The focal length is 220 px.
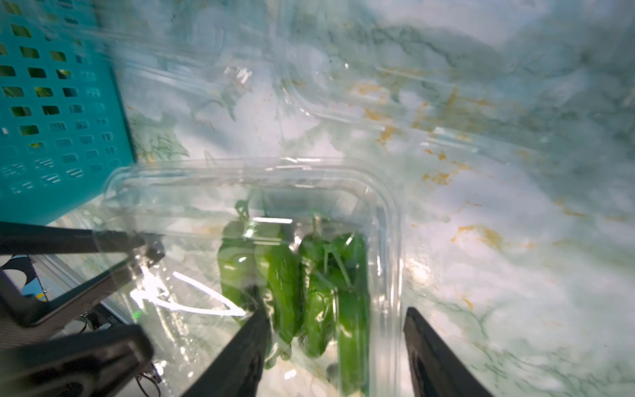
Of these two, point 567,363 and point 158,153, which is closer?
point 567,363

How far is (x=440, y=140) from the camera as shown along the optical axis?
0.364 ft

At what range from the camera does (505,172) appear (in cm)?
10.5

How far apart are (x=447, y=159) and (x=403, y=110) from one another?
0.105 feet

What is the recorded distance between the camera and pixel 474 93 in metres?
0.100

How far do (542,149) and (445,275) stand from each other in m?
0.075

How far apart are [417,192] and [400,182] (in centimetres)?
1.1

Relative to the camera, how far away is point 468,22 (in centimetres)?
9.4

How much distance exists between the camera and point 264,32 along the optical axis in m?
0.128

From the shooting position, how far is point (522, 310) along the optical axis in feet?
0.396

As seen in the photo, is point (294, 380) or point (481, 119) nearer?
point (481, 119)

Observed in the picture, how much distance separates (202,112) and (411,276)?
0.584 ft

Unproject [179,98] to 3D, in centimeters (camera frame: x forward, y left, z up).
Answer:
(16.6, 11.2, 6.8)

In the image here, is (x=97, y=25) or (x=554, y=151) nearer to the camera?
(x=554, y=151)

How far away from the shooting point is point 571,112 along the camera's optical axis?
9.1 cm

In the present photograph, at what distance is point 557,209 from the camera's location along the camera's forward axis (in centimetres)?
10.2

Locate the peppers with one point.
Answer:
(282,274)

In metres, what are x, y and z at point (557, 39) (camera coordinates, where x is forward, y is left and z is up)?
(0.086, -0.089, 0.057)
